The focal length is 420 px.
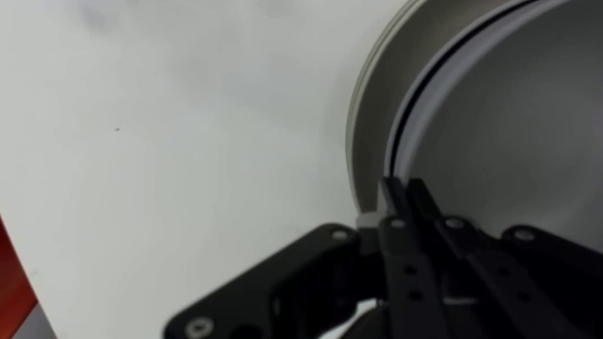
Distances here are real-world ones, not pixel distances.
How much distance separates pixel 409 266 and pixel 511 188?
0.19m

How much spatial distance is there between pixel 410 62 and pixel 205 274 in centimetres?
23.0

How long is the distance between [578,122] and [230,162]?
0.740 feet

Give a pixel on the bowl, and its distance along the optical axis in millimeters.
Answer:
(555,112), 237 millimeters

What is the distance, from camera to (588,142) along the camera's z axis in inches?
9.48

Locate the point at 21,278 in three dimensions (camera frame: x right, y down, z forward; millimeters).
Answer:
(-285, 111, 452)

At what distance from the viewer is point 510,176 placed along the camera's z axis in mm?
252

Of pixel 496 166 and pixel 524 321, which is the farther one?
pixel 496 166

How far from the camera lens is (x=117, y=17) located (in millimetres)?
273

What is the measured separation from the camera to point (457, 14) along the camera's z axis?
0.24 meters

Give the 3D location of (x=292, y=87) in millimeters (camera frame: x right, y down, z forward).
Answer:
(-6, -54, 276)

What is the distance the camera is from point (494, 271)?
0.311ft

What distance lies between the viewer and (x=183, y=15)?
0.877 ft

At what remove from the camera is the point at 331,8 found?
0.833 ft

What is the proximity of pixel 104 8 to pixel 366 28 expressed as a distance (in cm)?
16.6

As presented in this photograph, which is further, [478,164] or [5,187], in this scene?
[5,187]

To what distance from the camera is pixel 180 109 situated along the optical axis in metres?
0.29

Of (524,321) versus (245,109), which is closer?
(524,321)
